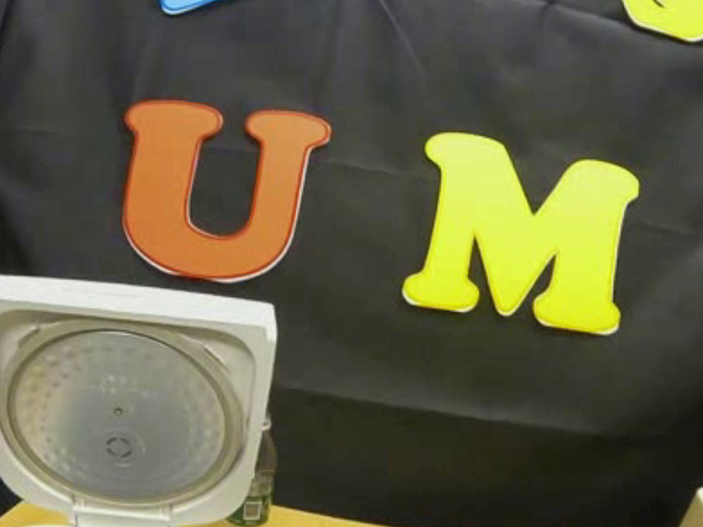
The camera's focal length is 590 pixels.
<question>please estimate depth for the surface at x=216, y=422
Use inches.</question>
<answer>about 15.7 inches</answer>
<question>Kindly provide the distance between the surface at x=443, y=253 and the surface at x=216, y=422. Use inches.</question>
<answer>about 19.1 inches</answer>
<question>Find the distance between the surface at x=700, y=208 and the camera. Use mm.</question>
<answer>about 777 millimeters</answer>
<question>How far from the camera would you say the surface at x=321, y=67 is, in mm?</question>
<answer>about 806 millimeters</answer>
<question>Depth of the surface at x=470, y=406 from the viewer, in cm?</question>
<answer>about 79.4 centimeters</answer>
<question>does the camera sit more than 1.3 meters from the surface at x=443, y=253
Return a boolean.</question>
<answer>false</answer>
